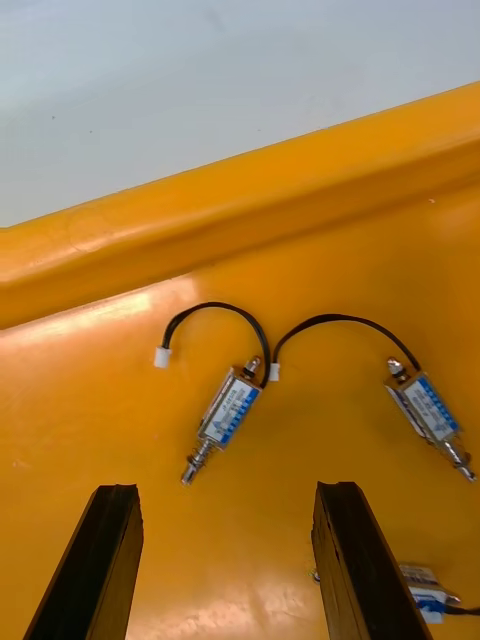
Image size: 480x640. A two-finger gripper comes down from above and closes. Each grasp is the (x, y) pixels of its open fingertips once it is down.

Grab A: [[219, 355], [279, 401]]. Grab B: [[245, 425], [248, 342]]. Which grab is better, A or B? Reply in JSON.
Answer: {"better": "A", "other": "finger_hits_object"}

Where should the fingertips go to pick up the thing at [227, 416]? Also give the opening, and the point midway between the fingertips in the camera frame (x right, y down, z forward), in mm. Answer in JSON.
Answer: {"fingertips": [[190, 385], [267, 424]], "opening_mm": 37, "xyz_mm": [-1, 41, 168]}

